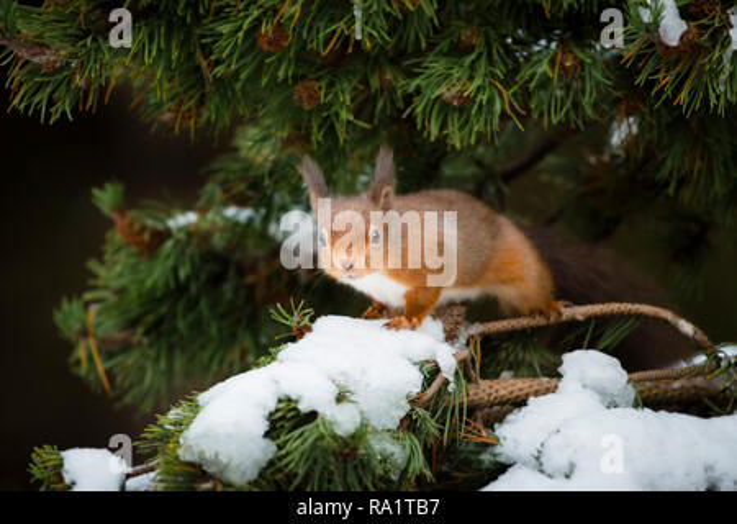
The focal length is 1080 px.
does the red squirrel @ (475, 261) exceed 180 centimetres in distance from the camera No.
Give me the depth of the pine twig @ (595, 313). 74.6 centimetres.
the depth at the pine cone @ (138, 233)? 94.7 centimetres.
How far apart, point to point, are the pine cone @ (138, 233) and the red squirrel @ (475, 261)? 31.3 centimetres.
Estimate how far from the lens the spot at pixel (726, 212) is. 84.5 centimetres.
